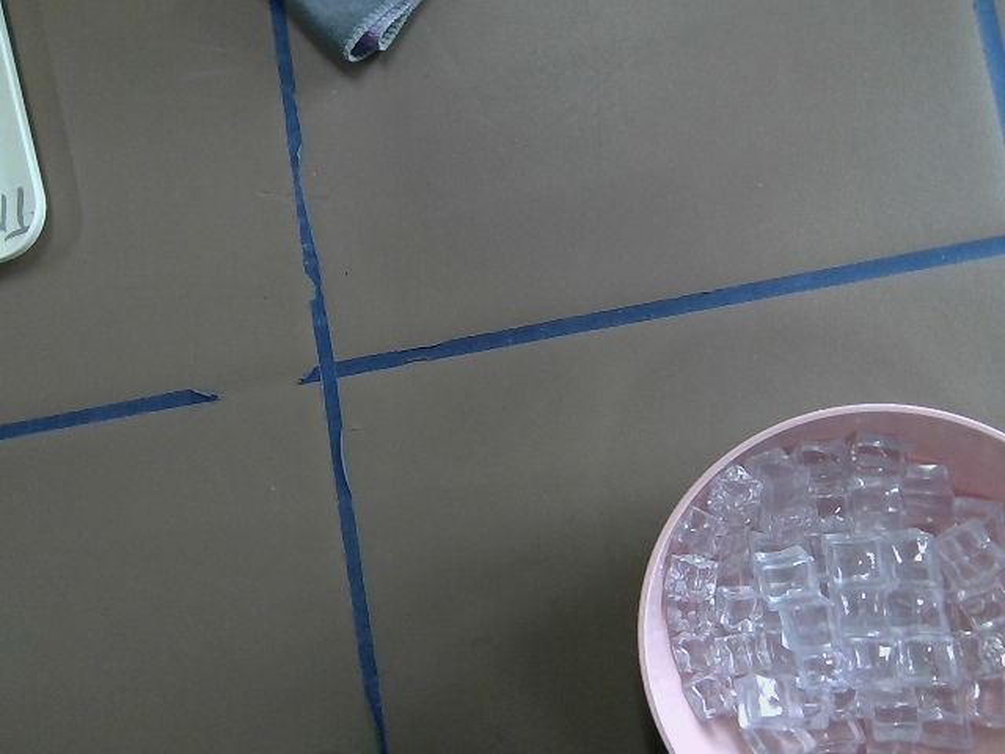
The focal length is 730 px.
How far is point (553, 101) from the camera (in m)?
0.43
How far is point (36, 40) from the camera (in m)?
0.49
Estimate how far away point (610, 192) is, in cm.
42.5
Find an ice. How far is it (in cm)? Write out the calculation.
Pixel: (710, 695)
Edges: (688, 701), (733, 692)
Size in pixels = sqrt((733 - 688)**2 + (701 - 692)**2) = 46 px
Real size ~ 2.2 cm
Distance = focal length * real size / size in pixels = 730 * 2.2 / 46 = 34.9 cm
